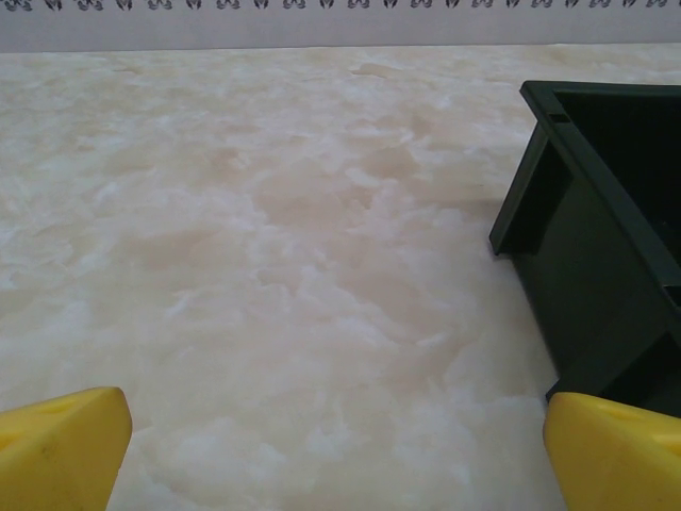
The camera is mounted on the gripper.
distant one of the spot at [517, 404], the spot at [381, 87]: spot at [381, 87]
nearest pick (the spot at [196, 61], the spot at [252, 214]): spot at [252, 214]
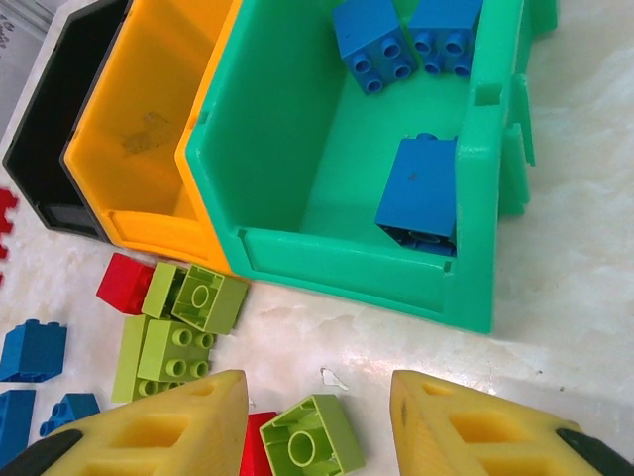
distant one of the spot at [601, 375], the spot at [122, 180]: spot at [122, 180]
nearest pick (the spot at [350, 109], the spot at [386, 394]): spot at [386, 394]
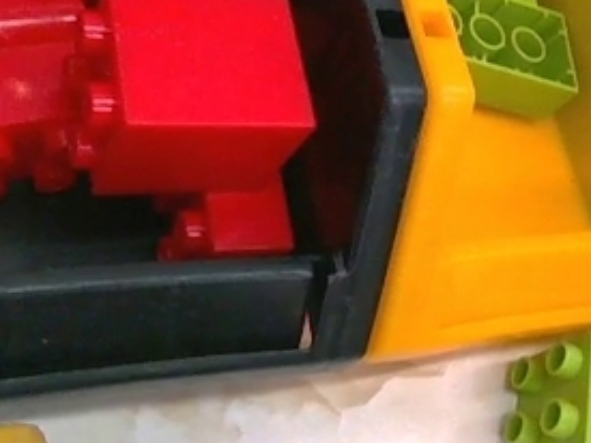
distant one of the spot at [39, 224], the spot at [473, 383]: spot at [473, 383]
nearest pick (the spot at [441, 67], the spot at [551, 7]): spot at [441, 67]
